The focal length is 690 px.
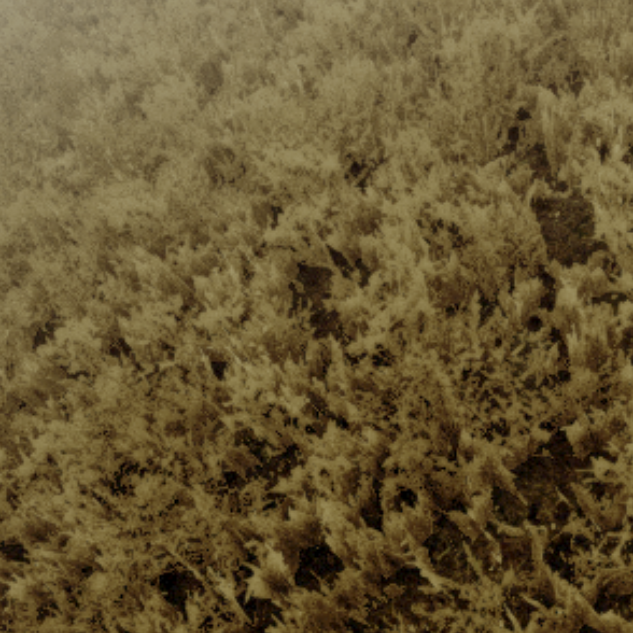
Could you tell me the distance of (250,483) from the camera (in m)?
3.66

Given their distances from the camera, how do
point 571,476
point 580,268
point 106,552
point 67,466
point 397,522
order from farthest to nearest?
point 67,466 → point 580,268 → point 106,552 → point 571,476 → point 397,522

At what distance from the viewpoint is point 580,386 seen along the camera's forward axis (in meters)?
3.00

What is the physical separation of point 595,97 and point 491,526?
2.61m

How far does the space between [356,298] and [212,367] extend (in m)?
1.27

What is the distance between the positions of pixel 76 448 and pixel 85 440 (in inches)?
7.3

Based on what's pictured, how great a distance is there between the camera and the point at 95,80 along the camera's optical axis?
8168 millimetres

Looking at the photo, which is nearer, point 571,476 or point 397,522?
point 397,522

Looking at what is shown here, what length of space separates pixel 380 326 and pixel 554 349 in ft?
2.88

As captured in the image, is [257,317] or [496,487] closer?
[496,487]

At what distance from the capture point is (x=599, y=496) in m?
3.00

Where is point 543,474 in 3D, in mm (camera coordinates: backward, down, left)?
(-3176, 760, -1077)

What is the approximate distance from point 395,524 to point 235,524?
2.74 ft

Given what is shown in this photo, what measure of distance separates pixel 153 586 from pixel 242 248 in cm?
251

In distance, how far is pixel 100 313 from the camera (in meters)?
5.01

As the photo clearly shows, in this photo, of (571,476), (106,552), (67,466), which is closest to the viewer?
(571,476)

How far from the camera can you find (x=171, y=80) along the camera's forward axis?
6.39 metres

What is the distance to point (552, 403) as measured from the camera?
3.10 meters

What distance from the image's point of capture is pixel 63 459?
12.8 ft

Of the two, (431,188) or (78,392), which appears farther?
(78,392)

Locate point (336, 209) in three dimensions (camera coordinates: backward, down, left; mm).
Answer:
(-4565, -628, -132)

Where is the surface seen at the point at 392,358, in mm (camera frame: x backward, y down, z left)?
(-3784, 254, -420)

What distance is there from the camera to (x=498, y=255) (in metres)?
3.97
